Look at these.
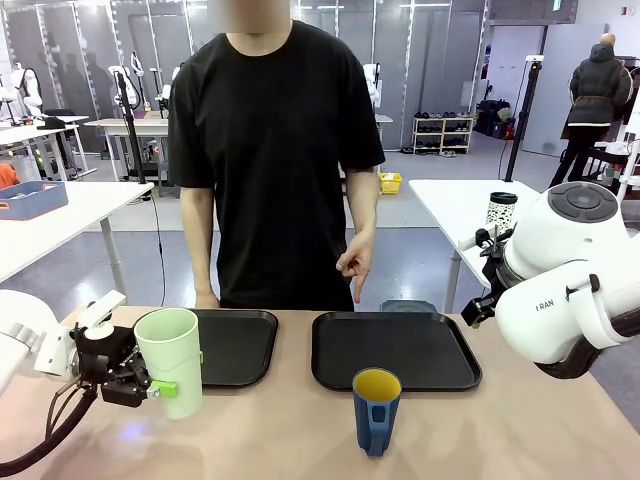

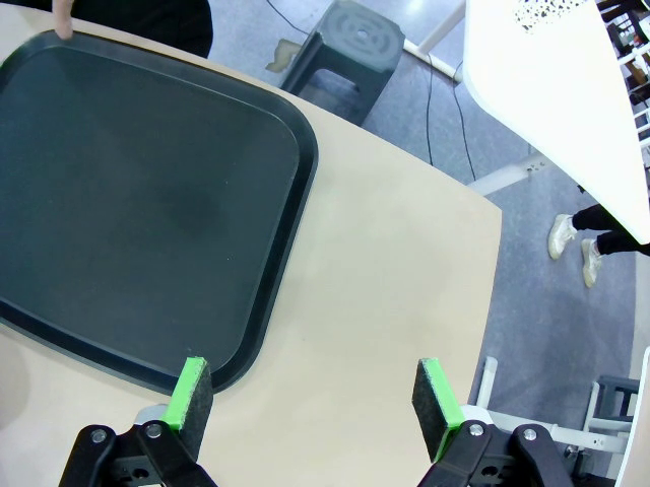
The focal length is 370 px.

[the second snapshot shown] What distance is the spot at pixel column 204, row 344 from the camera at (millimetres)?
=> The picture puts the spot at pixel column 204, row 344 at a depth of 267 millimetres.
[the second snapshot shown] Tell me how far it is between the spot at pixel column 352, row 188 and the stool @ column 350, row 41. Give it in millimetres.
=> The actual distance between the spot at pixel column 352, row 188 and the stool @ column 350, row 41 is close to 801 millimetres.
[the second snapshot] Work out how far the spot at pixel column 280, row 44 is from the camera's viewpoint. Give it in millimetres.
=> The spot at pixel column 280, row 44 lies at roughly 1286 millimetres from the camera.
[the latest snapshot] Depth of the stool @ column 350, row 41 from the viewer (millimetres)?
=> The picture puts the stool @ column 350, row 41 at a depth of 927 millimetres.
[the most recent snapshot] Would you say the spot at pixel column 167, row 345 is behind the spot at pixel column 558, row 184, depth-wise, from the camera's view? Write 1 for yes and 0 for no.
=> 0
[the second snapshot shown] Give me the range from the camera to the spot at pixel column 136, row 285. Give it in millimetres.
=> The range from the camera to the spot at pixel column 136, row 285 is 257 millimetres.
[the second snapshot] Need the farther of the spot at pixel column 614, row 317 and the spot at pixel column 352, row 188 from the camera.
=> Of the spot at pixel column 614, row 317 and the spot at pixel column 352, row 188, the one with the larger depth is the spot at pixel column 614, row 317.
